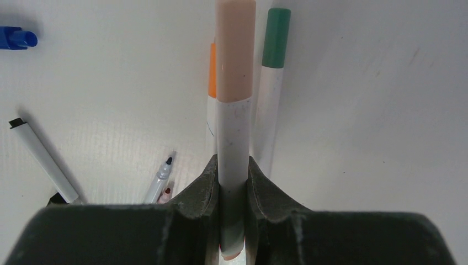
Query: Is the blue cap at pixel (16, 38) more or less of a hazard to an arm working on the left side of the view than to one on the right?
Result: More
Query: Swinging the camera left or right would put the blue cap at pixel (16, 38) closer to the centre of view. Which is it?
Result: Left
